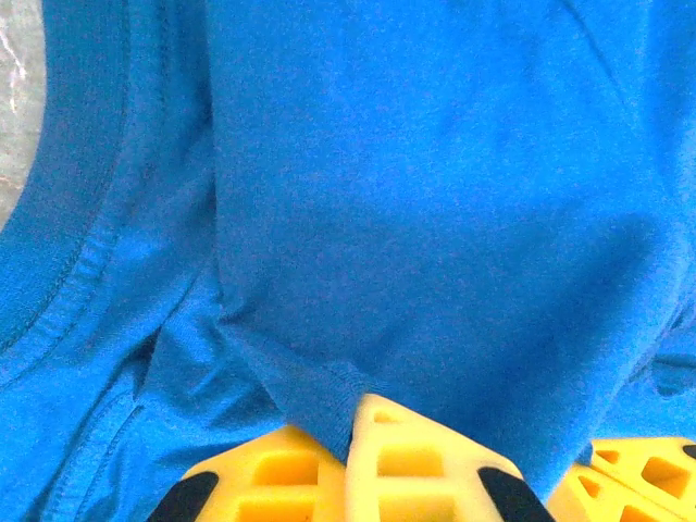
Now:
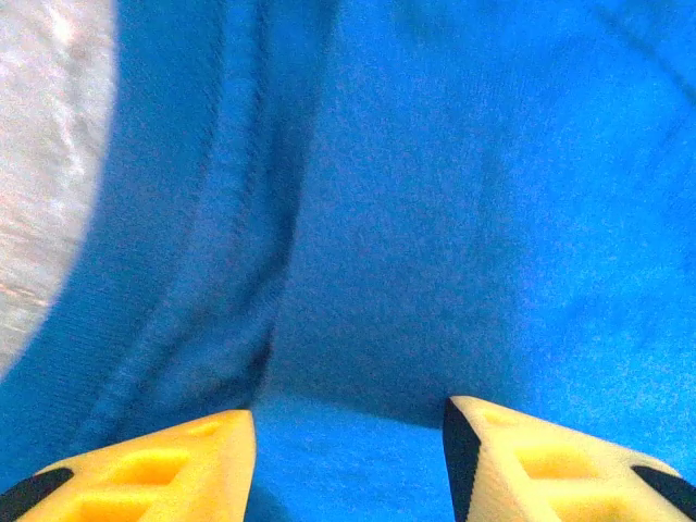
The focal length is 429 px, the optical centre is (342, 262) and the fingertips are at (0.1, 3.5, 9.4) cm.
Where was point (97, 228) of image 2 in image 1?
[48, 112]
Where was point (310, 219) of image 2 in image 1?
[220, 86]
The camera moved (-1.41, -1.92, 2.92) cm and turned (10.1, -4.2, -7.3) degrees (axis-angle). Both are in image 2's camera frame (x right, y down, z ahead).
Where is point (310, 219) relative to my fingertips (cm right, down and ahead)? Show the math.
Same point in image 1: (220, 86)
Lens distortion: small
Without the rotation = (220, 86) rotated by (-10.1, 4.2, 7.3) degrees = (276, 160)
Disparity in y = 160 - 219 = -59 px
Pixels from centre = 160 - 262 = -102 px
Depth = (focal length · move down - pixels from centre · move ahead) / disparity = (429 · (-1.92) - (-102) · 2.92) / (-59) = (-823.68 - (-297.84)) / (-59) = -525.84 / (-59) = 8.9 cm
Right of the camera = (x - centre x) · depth / focal length = (310 - 342) · 8.9 / 429 = -0.7 cm
Down from the camera = (y - centre y) · depth / focal length = (219 - 262) · 8.9 / 429 = -0.9 cm
From the fingertips = (right, down, depth) - fingertips = (-0.7, -0.9, 8.9) - (0.1, 3.5, 9.4) = (-0.8, -4.4, -0.5) cm
Between the fingers? no
